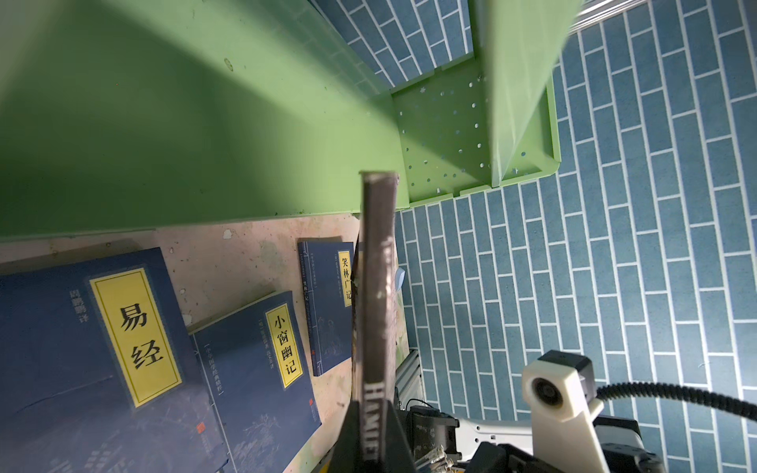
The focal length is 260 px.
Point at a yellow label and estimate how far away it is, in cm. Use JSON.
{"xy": [124, 298], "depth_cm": 19.3}
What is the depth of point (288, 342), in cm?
33.2
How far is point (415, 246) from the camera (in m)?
0.82
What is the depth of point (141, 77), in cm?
12.1
